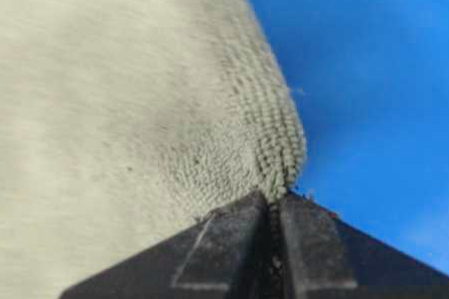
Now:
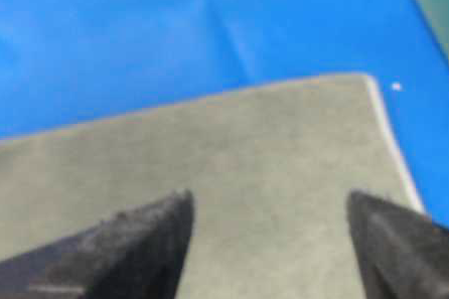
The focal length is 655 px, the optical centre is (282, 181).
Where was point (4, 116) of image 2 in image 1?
out of view
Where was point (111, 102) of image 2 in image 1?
out of view
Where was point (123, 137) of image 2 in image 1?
out of view
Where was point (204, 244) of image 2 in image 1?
out of view
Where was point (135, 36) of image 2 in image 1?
out of view
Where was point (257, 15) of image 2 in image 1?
out of view
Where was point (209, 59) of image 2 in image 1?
out of view
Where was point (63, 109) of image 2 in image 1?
out of view
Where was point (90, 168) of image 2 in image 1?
out of view
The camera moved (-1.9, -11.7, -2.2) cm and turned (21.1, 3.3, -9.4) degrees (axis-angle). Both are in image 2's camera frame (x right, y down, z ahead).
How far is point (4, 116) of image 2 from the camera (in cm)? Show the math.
Match in image 1: out of view, so can't triangulate
Depth by eye ≈ 38.2 cm
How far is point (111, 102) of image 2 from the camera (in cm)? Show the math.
Match in image 1: out of view, so can't triangulate
Depth by eye ≈ 39.3 cm
